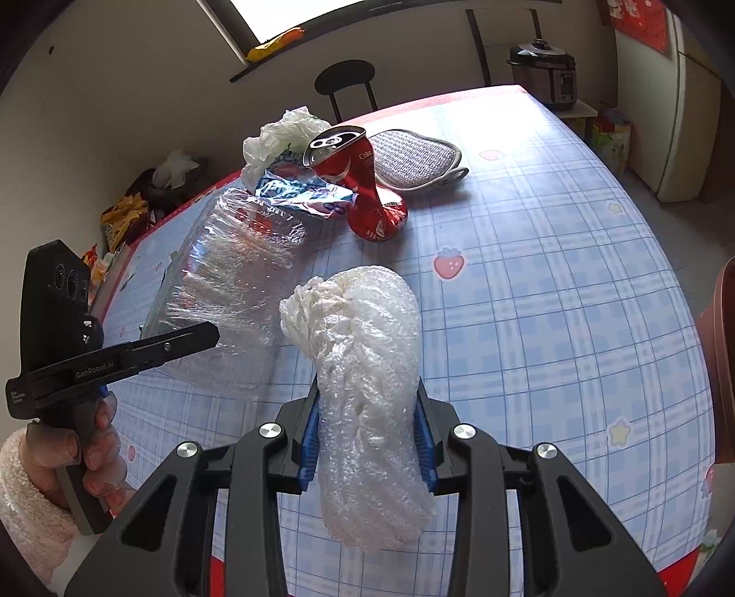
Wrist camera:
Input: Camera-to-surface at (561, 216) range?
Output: Along the camera's viewing axis, the surface at (561, 216) is 19.2 cm out.
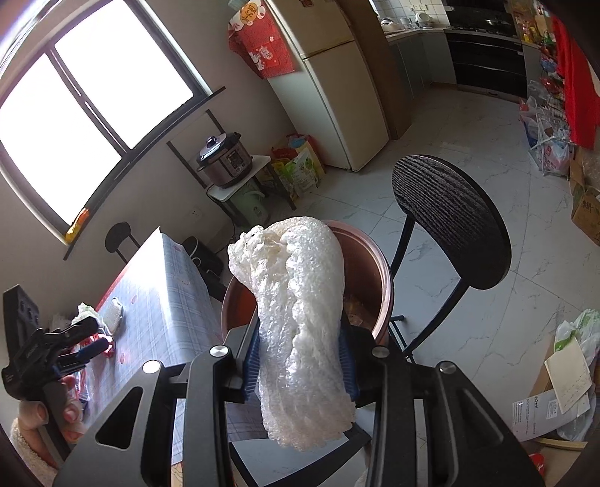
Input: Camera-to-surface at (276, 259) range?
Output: Along the camera's viewing axis, the surface at (276, 259) is 10.0 cm out.
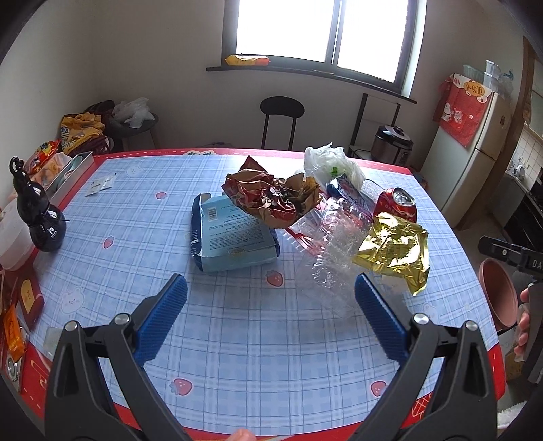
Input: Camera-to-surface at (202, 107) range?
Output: Along the camera's viewing axis, the surface at (202, 107) is 109.9 cm out.
